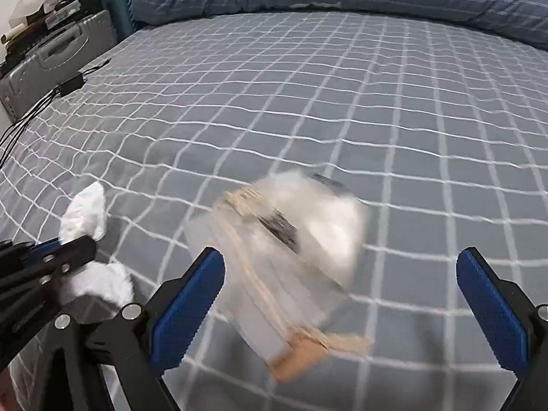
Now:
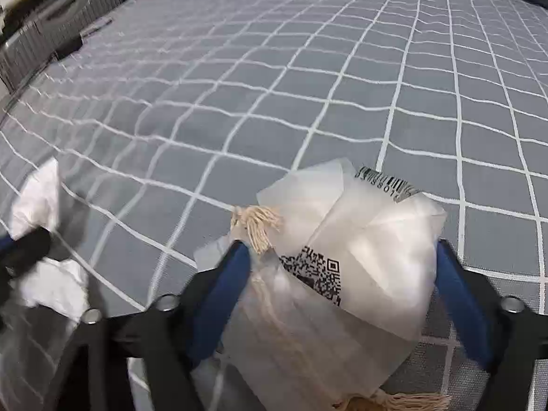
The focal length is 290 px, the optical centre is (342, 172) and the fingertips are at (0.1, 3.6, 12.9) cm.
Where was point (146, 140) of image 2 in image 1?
[153, 167]
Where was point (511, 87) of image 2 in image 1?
[446, 116]
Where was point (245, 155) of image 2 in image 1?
[230, 177]
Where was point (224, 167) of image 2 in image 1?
[215, 184]
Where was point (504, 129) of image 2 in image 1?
[432, 150]
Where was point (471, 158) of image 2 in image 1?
[399, 173]
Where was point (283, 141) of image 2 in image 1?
[258, 167]
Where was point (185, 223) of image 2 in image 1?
[186, 223]
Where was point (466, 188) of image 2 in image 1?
[391, 195]
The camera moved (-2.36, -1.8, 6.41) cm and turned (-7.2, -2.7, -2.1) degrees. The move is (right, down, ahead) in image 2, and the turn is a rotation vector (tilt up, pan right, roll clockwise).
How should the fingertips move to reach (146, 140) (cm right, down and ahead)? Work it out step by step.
In image 1: (153, 167)
Lens distortion: too large to triangulate
Depth by eye ~ 18.3 cm
Right of the camera ~ -15.0 cm
Down from the camera ~ -2.4 cm
Offset = (right, down, depth) - fingertips = (-15.0, -2.4, 18.3) - (0.1, 3.6, 12.9) = (-15.1, -6.0, 5.4) cm
Between the fingers? no
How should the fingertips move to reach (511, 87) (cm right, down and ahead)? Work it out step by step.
In image 1: (446, 116)
Lens distortion: too large to triangulate
Depth by eye ~ 23.5 cm
Right of the camera ~ 16.1 cm
Down from the camera ~ -8.1 cm
Offset = (right, down, depth) - fingertips = (16.1, -8.1, 23.5) - (0.1, 3.6, 12.9) = (16.0, -11.7, 10.6) cm
Between the fingers? no
